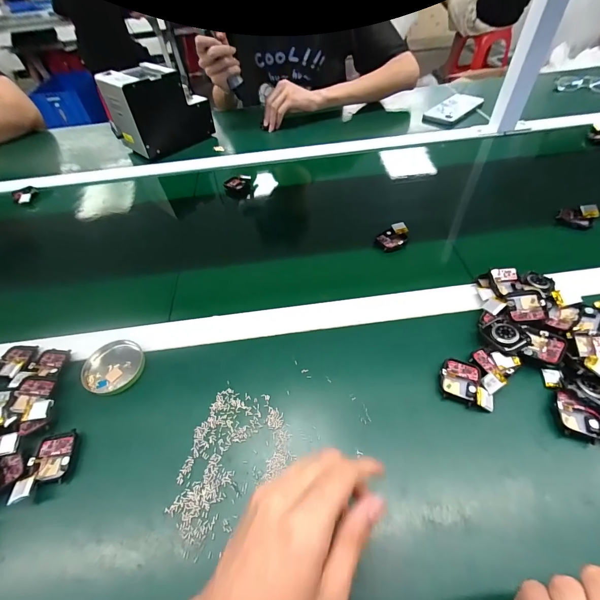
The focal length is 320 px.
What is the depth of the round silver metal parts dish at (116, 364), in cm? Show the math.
Edges: (82, 367), (144, 367)
True span ≈ 7.1 cm
Span in pixels = 144 - 82 = 62 px
Distance from the camera = focal length · true span / span in pixels = 320 · 7.1 / 62 = 36.6 cm
